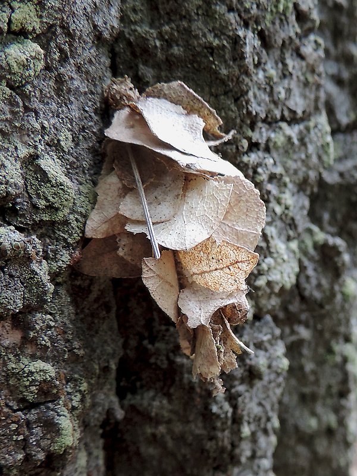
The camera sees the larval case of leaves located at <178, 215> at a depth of 4 inches.
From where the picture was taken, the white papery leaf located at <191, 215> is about 4 inches away.
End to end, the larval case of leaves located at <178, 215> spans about 2 inches.
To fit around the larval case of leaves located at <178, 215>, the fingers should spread 1 inch.
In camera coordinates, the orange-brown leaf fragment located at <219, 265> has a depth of 4 inches.
